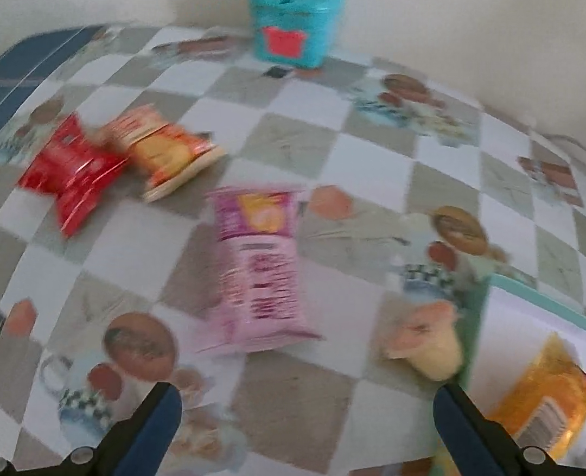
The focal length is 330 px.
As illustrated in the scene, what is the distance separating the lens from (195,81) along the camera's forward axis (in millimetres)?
296

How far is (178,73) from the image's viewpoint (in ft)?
0.995

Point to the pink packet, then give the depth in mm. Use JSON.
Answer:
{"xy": [258, 269], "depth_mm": 168}

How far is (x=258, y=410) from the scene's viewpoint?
166 mm

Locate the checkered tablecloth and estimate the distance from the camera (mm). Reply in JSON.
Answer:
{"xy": [306, 410], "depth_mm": 168}

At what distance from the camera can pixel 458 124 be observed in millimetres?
297

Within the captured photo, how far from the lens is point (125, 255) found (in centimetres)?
20.4

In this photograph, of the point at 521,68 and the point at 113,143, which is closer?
the point at 113,143

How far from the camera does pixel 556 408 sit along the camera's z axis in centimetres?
11.7

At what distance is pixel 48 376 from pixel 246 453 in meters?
0.140

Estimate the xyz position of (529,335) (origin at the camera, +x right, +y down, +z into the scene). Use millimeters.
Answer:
(176, 65, 195)

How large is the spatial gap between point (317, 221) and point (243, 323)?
95 mm

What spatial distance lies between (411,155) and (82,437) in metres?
0.319

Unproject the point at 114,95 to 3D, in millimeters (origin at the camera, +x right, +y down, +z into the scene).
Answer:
(-181, -154, 286)

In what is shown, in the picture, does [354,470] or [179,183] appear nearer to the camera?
[354,470]

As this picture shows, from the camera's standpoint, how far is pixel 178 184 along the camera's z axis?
216 millimetres

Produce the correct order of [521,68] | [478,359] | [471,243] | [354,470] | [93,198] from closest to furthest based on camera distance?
[354,470]
[478,359]
[93,198]
[471,243]
[521,68]

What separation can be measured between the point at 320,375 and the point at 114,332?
130mm

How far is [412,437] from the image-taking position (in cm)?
16.2
